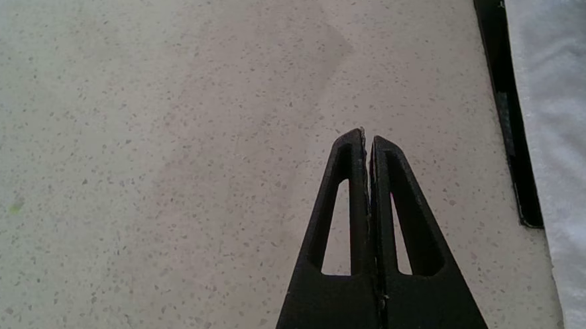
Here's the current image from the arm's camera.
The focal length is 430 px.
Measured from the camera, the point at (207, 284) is twenty-eight centimetres away.
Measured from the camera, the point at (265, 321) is twenty-seven centimetres away.
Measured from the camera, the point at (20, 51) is forty centimetres away.
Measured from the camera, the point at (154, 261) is twenty-nine centimetres away.
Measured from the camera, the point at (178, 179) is thirty-two centimetres away.
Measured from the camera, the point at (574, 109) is thirty-two centimetres away.
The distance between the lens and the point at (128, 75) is thirty-eight centimetres.
